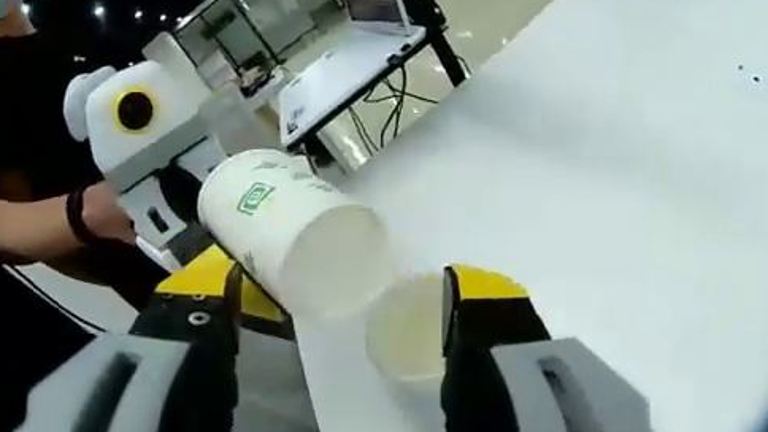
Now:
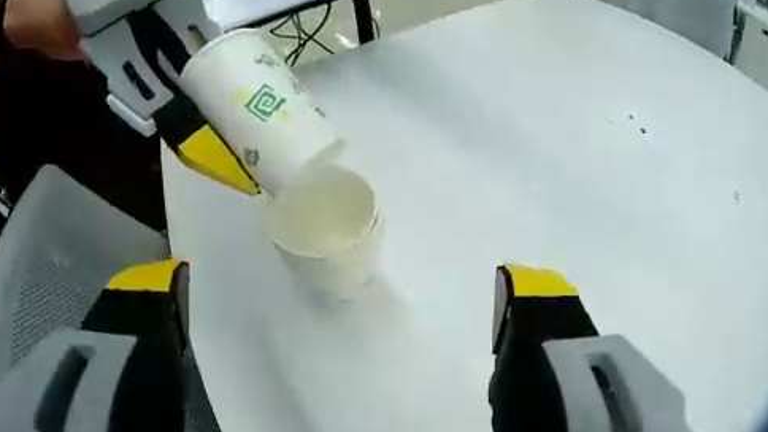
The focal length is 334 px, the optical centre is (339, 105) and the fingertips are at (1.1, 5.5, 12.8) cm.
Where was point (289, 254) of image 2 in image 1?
[380, 363]
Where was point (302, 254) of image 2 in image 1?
[394, 362]
